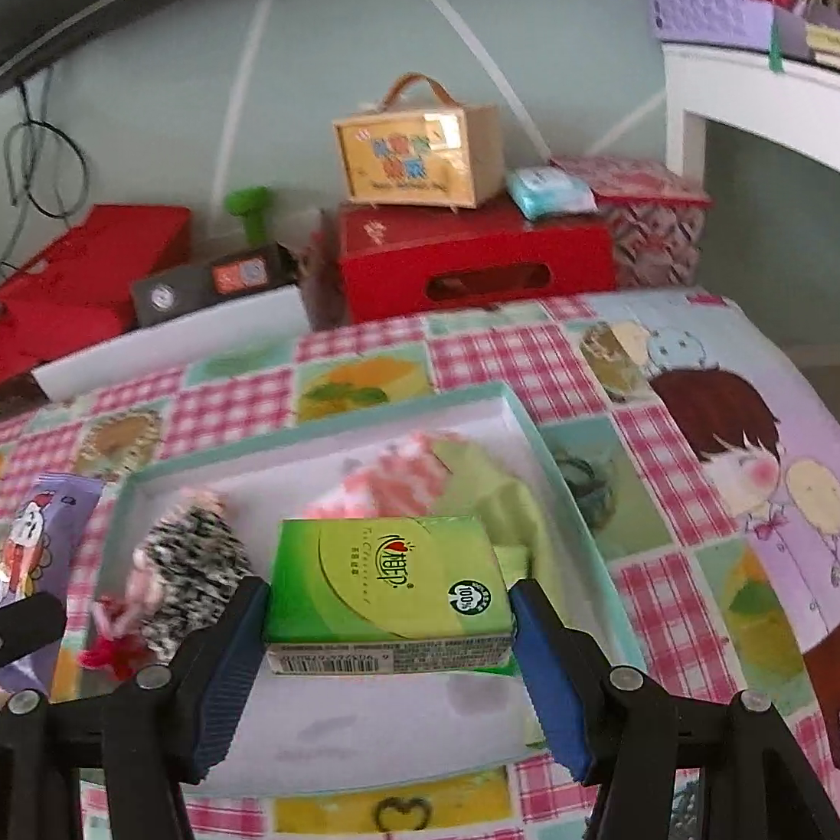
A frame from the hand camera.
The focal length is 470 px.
[request] Longest visible extent of the green tissue pack? Report lengths in centimetres. Leave out the unit.
[reply] 5.9
[request] Looking at this photo, what's the depth of the green tissue pack? Report lengths in centimetres. Leave out the unit.
[reply] 11.2
